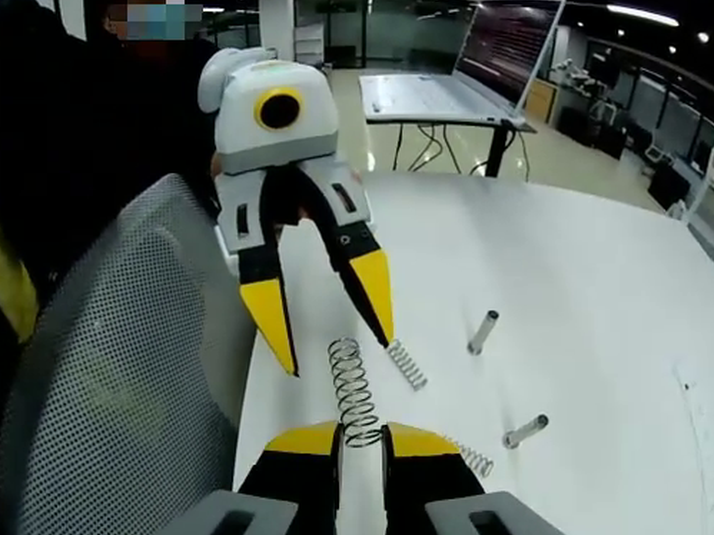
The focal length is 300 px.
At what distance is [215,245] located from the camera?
0.294 m

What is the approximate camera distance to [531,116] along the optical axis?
414.4 centimetres

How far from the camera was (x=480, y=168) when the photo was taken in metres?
2.417

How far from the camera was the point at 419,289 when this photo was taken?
13.57 inches

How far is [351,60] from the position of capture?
4860 millimetres

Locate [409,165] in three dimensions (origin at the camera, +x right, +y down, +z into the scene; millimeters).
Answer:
(434, -851, 2384)

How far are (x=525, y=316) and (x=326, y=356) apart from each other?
0.762 feet

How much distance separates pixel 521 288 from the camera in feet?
1.136

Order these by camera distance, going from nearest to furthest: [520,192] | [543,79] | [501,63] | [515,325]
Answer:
[515,325] < [501,63] < [520,192] < [543,79]

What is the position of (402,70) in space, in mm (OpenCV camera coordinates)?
(864, -3789, 4875)

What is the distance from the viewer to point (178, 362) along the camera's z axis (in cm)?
21.9

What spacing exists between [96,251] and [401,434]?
24.3 centimetres

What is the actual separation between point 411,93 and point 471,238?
30.5 centimetres

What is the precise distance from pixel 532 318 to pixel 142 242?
0.411 metres

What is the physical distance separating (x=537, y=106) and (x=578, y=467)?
5591 millimetres

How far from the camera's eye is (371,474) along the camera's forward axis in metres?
0.203

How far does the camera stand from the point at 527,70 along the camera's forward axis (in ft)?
1.145

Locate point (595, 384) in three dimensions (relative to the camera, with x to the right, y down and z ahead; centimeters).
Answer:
(27.1, 12.4, 24.3)

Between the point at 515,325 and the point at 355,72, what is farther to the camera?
the point at 355,72

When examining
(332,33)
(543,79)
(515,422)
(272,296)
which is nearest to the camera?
(272,296)

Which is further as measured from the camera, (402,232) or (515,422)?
(402,232)

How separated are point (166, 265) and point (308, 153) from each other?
0.160 meters

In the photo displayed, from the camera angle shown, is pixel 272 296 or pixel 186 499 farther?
pixel 186 499
